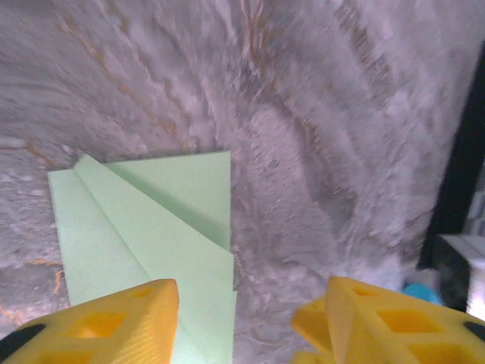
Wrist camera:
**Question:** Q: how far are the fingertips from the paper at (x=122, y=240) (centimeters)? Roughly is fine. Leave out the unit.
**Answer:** 9

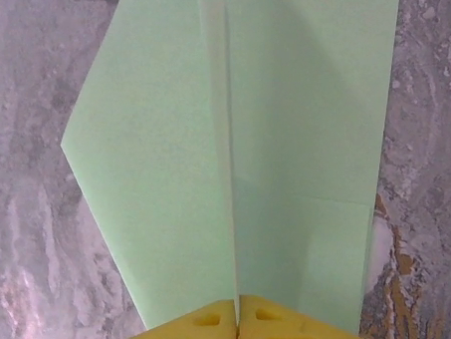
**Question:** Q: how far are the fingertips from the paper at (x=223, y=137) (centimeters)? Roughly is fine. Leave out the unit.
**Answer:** 5

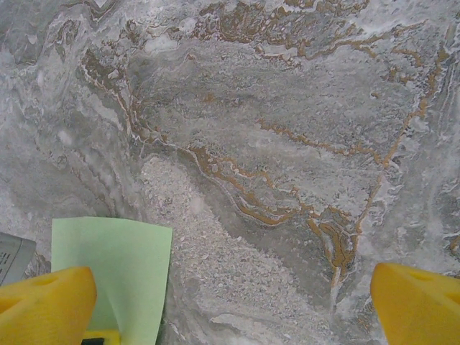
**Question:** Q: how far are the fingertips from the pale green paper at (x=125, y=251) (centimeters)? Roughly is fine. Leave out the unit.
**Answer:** 16

